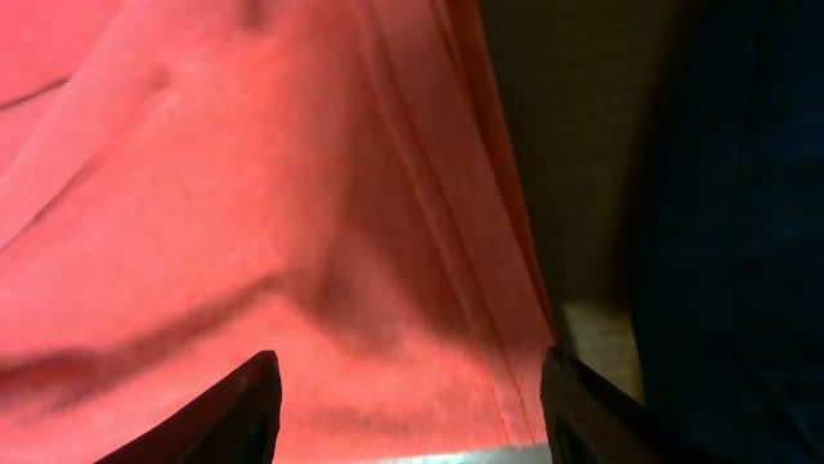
Measured left/right from the fingertips, the hem at <489, 258> sits 2cm to the right.
Projected onto the approach axis, the distance from the fingertips to the hem at <489, 258> comes to 3cm.
Seen from the wrist camera, the hem at <489, 258> sits off the gripper axis vertically, at 2cm up.
